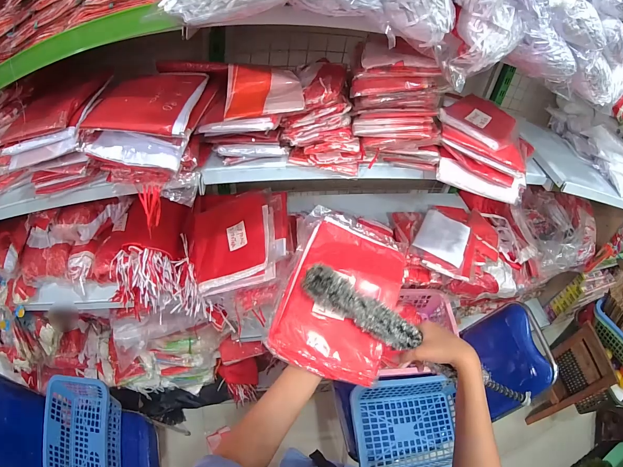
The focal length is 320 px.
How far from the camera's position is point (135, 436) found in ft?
2.707

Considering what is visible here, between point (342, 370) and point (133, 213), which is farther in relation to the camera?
point (133, 213)

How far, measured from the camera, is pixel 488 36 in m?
0.335

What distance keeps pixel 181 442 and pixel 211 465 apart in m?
1.181

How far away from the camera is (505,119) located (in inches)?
26.58

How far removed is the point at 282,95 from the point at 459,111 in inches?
16.61

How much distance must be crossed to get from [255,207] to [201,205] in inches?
7.80

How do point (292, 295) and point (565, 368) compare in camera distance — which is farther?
point (565, 368)

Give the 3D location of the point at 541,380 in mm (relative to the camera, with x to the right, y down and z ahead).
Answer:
(679, 449, 714)

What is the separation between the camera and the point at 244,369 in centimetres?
124.0

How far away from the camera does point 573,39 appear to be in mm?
318

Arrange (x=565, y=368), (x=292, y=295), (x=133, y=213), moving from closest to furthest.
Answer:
(x=292, y=295) < (x=133, y=213) < (x=565, y=368)

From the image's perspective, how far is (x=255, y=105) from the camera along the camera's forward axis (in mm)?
511

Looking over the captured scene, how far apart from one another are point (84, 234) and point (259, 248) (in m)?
0.502

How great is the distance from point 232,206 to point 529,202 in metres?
1.114

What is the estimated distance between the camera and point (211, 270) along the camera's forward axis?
2.591 feet

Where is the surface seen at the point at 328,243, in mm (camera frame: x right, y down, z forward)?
(28, 17, 538)

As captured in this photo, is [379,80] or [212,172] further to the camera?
[212,172]

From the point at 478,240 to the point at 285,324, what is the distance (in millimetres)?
758

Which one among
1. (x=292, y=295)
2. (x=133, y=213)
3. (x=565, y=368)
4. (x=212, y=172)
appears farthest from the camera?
(x=565, y=368)

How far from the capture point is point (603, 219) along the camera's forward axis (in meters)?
1.117

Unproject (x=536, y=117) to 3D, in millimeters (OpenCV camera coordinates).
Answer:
(853, -476, 973)

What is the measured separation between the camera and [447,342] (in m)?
0.406
